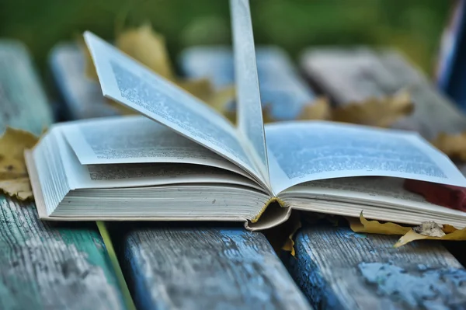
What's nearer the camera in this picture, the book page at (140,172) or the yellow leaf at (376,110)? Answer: The book page
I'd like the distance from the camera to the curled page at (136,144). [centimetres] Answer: About 67.1 centimetres
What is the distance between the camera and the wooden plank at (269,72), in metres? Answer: About 0.962 metres
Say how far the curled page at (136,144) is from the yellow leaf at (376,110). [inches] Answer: About 9.1 inches
